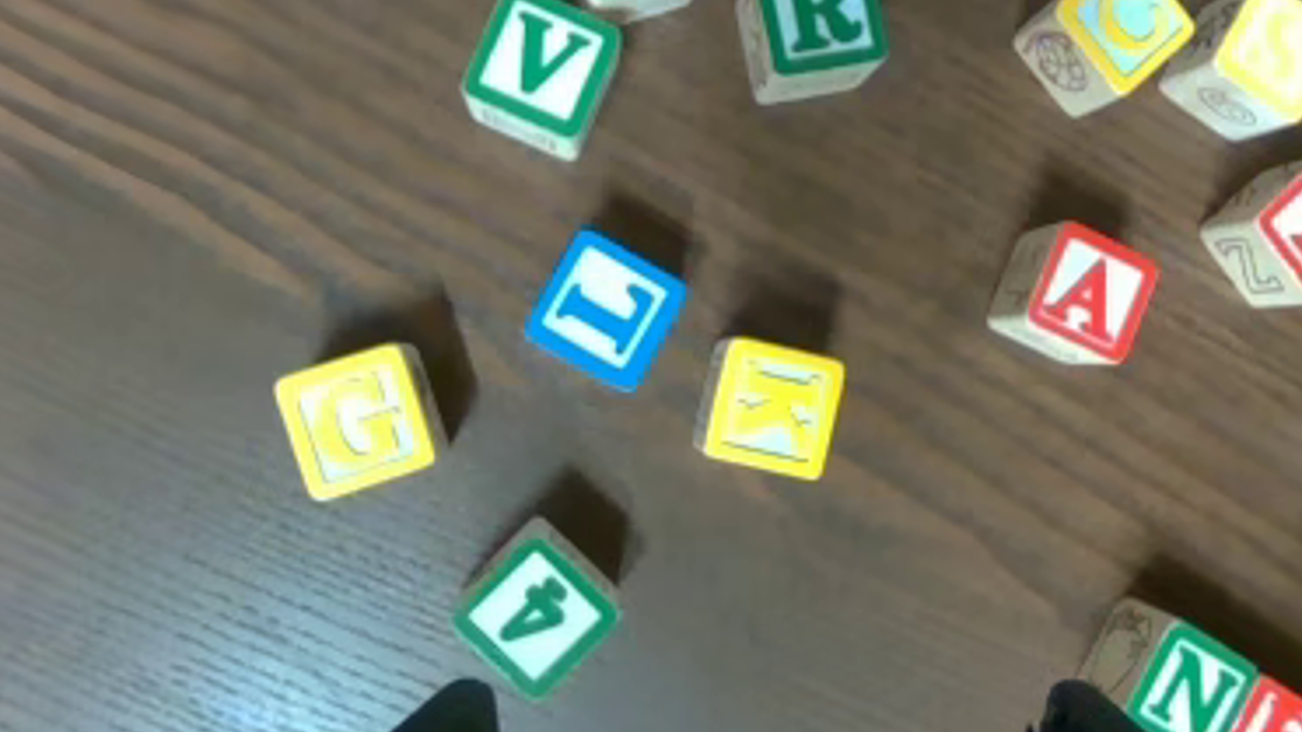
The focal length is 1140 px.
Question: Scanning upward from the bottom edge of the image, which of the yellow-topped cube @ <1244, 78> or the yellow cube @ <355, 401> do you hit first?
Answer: the yellow cube

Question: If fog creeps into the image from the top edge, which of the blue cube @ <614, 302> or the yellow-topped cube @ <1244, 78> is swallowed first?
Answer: the yellow-topped cube

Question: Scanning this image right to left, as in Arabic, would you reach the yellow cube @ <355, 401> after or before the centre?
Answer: after

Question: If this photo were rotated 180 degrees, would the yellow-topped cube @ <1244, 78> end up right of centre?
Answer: no

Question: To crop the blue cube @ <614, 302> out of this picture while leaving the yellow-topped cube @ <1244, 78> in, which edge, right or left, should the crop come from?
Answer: left

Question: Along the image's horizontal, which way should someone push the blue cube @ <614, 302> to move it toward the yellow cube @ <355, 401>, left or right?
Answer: left

